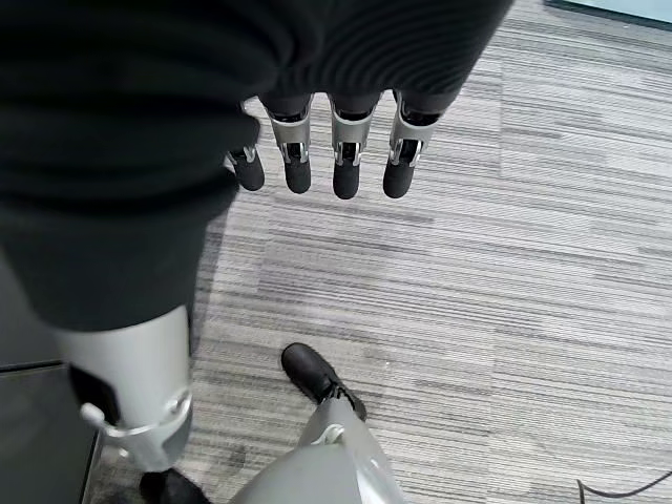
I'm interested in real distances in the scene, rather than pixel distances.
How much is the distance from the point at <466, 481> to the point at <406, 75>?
It comes to 684 millimeters.

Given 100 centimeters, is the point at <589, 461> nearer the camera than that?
Yep

